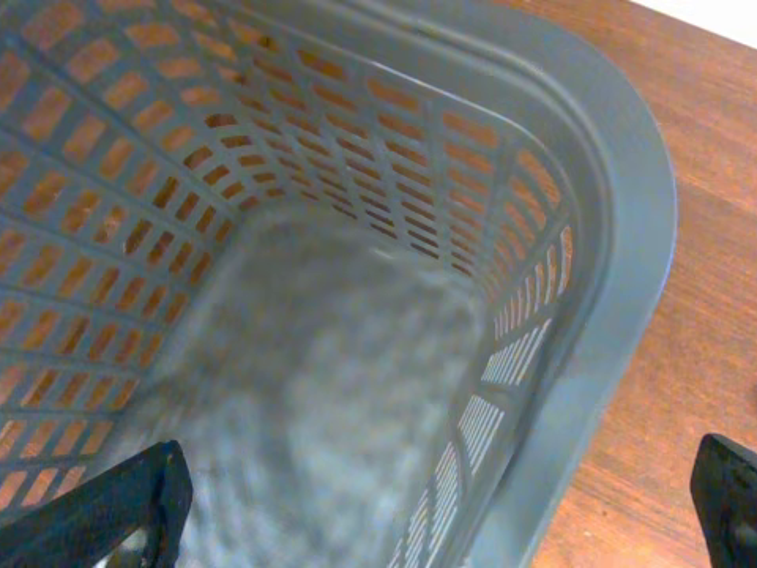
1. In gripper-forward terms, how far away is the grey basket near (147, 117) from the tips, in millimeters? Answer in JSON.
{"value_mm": 252}
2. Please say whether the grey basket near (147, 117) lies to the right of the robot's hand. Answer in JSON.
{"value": false}
